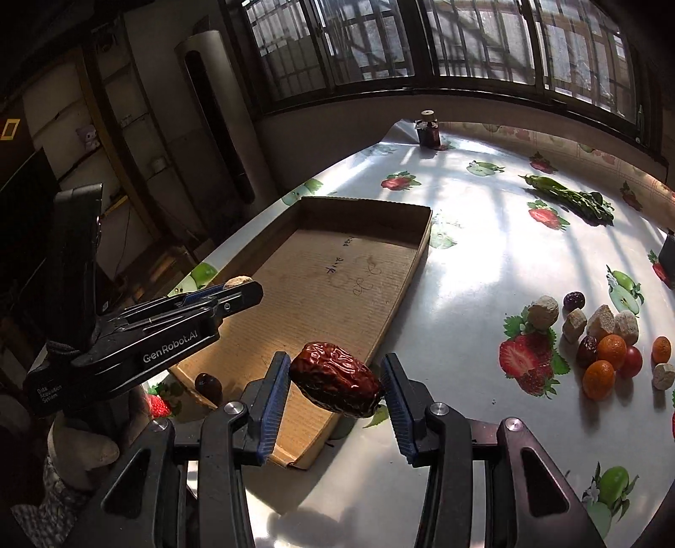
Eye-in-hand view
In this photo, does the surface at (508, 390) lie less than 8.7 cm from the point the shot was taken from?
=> No
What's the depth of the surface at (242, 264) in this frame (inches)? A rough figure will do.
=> Around 13 in.
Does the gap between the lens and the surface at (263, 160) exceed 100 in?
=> No
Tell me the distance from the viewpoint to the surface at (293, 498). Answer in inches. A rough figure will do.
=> I'd say 6 in.
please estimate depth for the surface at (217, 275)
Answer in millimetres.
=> Around 293 mm.
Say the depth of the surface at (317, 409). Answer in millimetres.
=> I'd estimate 189 mm.
